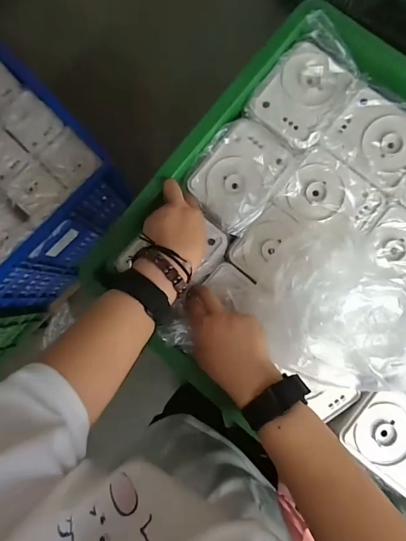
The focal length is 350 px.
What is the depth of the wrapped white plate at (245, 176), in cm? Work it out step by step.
Edges: (267, 129), (208, 217)
Real size ≈ 13.8 cm
Size in pixels = √((267 - 208)² + (217 - 129)²) = 106 px
Depth = focal length × real size / size in pixels = 350 × 13.8 / 106 = 45.6 cm
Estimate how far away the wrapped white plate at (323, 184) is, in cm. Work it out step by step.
Edges: (295, 171), (371, 227)
Real size ≈ 12.5 cm
Size in pixels = √((371 - 295)² + (227 - 171)²) = 94 px
Depth = focal length × real size / size in pixels = 350 × 12.5 / 94 = 46.5 cm
